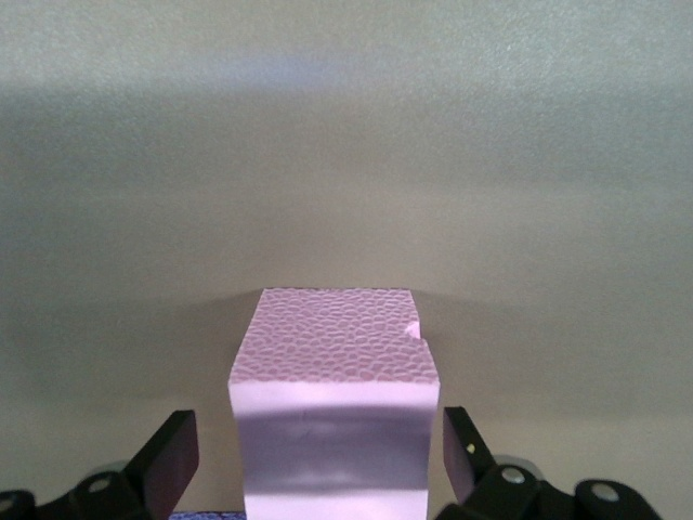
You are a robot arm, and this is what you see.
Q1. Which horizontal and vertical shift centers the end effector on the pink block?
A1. Right: 0.6 cm; up: 2.2 cm

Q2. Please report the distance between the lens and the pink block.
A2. About 11.8 cm

